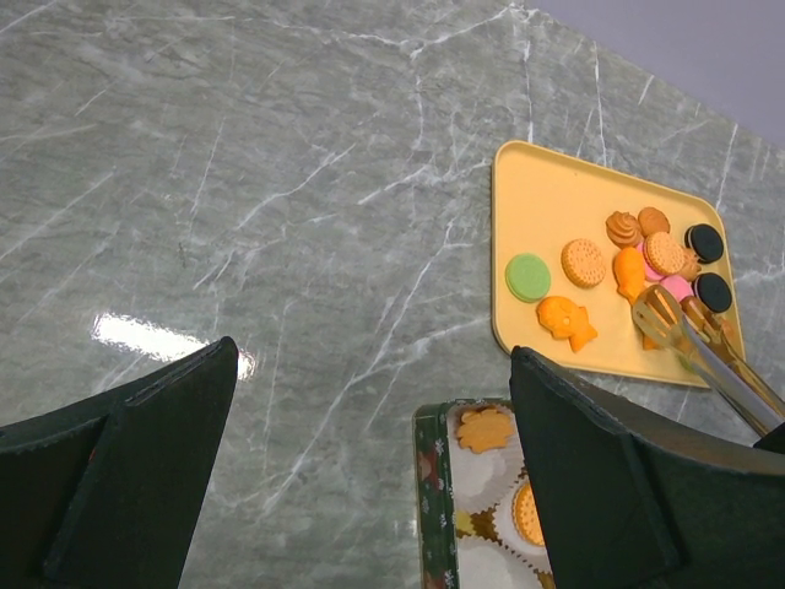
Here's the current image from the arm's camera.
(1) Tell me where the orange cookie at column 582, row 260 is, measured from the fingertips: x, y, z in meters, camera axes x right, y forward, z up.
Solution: 0.190, 0.312, 0.053
